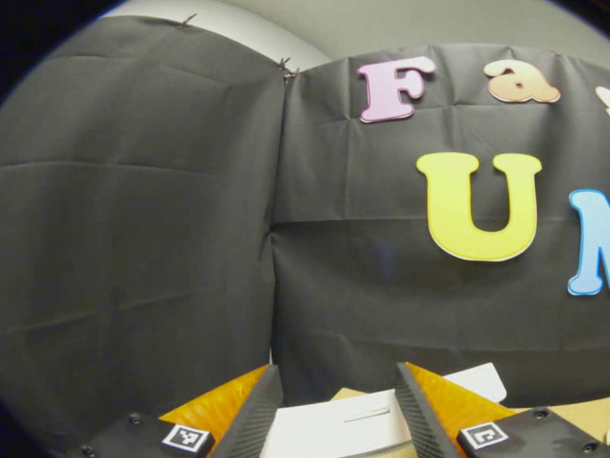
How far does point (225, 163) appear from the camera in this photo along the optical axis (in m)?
0.804

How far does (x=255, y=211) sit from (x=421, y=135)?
1.999ft

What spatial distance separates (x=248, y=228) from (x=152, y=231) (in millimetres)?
336

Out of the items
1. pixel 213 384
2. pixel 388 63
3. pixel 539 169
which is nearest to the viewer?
pixel 539 169

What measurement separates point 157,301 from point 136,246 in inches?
6.85

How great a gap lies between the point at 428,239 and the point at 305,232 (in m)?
0.396

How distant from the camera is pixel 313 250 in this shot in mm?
828

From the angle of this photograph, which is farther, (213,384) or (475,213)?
(213,384)

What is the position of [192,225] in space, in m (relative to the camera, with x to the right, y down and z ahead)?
(-0.327, -0.018, 0.702)

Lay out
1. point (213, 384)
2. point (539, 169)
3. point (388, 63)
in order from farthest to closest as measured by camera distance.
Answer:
1. point (388, 63)
2. point (213, 384)
3. point (539, 169)

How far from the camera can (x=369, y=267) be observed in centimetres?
70.8

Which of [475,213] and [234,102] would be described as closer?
[475,213]

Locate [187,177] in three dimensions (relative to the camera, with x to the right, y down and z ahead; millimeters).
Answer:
(-347, -177, 698)

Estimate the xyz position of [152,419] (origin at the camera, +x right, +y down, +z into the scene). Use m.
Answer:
(-0.066, 0.082, 0.063)

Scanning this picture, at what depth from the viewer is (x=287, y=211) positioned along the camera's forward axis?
915 millimetres

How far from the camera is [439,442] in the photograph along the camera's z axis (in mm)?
49

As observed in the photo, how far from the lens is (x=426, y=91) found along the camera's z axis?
2.256 feet

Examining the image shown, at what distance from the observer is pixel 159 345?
0.564 m

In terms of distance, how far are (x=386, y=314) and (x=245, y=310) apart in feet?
1.484

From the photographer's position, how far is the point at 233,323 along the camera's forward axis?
762 millimetres

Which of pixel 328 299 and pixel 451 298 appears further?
pixel 328 299

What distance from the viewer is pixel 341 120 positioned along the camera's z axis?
857 millimetres

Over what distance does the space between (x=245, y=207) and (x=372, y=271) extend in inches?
18.65
